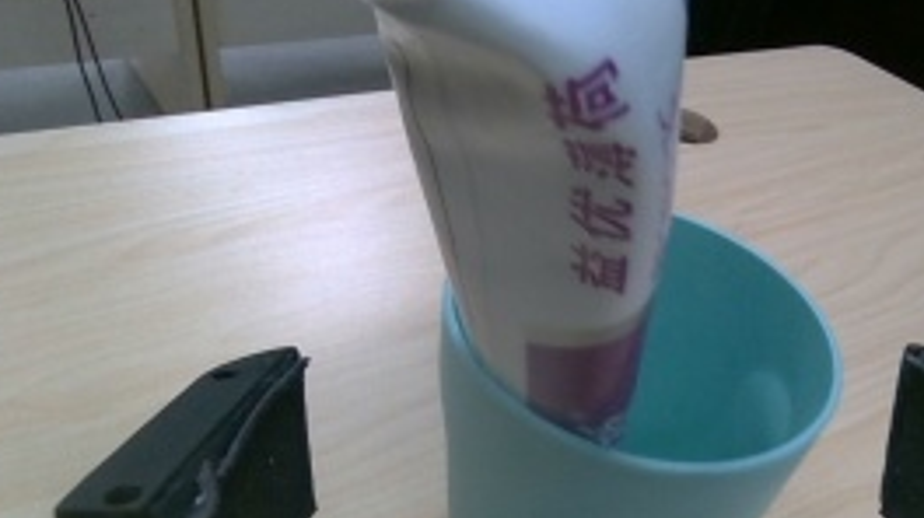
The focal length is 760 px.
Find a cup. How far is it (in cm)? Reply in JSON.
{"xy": [631, 488], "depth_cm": 13.7}
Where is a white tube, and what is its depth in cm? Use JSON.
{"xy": [540, 145], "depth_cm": 8.0}
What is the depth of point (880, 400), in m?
0.312
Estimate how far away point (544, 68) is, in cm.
6.9
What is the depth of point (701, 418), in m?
0.213
